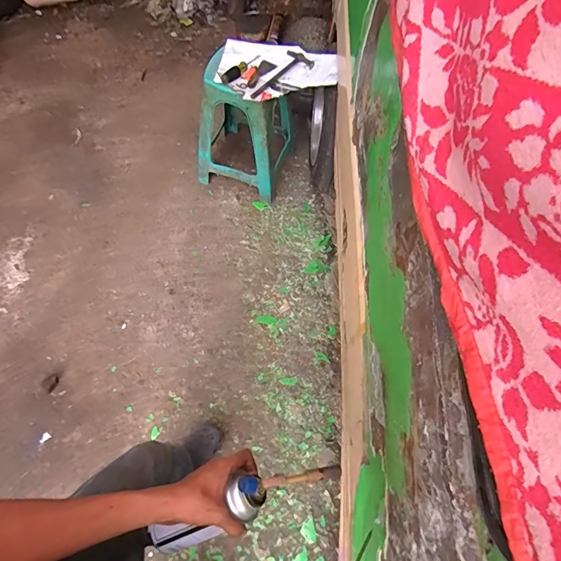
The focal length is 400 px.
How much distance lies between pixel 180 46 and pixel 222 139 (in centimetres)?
62.5

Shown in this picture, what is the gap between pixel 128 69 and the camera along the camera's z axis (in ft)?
6.408

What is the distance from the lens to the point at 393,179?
2.219ft

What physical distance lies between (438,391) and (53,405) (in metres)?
1.244

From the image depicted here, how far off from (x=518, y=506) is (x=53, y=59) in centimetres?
242.4

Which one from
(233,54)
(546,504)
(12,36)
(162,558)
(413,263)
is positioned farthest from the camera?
(12,36)

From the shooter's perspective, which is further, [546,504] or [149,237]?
[149,237]

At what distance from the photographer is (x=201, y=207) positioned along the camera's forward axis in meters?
1.638

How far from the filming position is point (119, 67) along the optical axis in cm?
199.1

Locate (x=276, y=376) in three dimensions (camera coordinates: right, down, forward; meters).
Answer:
(-0.015, 0.318, 1.345)

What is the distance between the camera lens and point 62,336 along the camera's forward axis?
1.378m

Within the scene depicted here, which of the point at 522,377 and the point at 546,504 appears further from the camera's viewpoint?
the point at 522,377

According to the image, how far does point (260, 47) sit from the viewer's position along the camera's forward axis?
1328mm

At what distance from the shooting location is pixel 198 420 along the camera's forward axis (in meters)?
1.291

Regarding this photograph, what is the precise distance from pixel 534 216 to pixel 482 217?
0.095 metres

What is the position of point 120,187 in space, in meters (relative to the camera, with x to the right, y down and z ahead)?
(-0.662, -0.386, 1.674)

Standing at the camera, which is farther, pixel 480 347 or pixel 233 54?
pixel 233 54

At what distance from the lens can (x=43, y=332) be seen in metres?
1.383

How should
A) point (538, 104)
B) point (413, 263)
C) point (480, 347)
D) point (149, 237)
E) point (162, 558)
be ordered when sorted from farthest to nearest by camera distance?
1. point (149, 237)
2. point (162, 558)
3. point (413, 263)
4. point (480, 347)
5. point (538, 104)

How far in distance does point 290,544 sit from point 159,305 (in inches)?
33.96

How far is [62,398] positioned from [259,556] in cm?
76.5

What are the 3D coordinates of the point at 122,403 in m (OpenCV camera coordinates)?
(-0.506, 0.393, 1.294)

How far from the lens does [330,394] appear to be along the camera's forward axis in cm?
133.0
